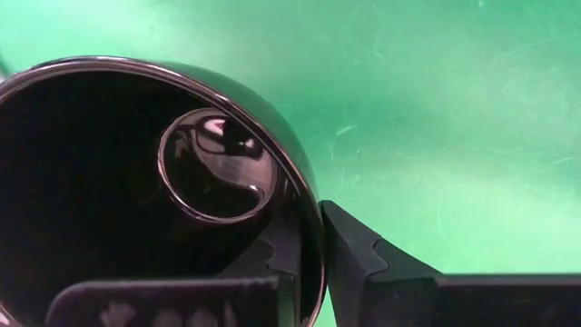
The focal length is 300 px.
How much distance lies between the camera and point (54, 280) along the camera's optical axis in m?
0.109

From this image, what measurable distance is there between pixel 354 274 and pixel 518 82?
170 millimetres

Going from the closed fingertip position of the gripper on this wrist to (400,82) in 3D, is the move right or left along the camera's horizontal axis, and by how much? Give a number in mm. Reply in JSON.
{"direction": "right", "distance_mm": 57}

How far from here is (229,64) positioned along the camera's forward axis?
19.9cm

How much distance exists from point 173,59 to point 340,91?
0.119 meters

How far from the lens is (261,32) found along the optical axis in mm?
189

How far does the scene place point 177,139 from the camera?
151mm

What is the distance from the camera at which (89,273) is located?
0.392 feet

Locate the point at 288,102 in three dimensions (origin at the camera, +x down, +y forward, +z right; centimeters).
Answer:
(-4.2, 19.8, -0.2)

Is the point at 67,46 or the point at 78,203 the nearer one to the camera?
the point at 78,203

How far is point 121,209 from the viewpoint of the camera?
0.138m

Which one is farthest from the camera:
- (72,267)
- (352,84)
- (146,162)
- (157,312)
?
(352,84)

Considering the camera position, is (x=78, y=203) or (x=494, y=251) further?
(x=494, y=251)

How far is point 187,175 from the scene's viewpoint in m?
0.156

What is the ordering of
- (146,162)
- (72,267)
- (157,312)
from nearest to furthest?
(157,312), (72,267), (146,162)

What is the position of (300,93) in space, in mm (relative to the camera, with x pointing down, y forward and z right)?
(-47, 194, 6)

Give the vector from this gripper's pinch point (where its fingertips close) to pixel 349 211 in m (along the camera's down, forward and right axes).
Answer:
(0.015, 0.100, 0.031)

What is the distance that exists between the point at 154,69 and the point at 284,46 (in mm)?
128

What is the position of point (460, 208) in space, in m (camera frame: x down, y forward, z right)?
(0.029, 0.193, 0.112)

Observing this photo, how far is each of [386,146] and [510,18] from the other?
3.77 inches

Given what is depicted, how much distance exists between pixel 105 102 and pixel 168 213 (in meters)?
0.062

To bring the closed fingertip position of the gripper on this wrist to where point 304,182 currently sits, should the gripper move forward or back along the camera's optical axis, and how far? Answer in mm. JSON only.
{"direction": "back", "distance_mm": 28}

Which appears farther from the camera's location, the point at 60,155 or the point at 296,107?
the point at 296,107

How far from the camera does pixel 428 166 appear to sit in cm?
19.0

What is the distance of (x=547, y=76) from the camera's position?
6.46 inches

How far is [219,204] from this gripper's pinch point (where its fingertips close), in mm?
70

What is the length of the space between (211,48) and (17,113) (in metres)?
0.126
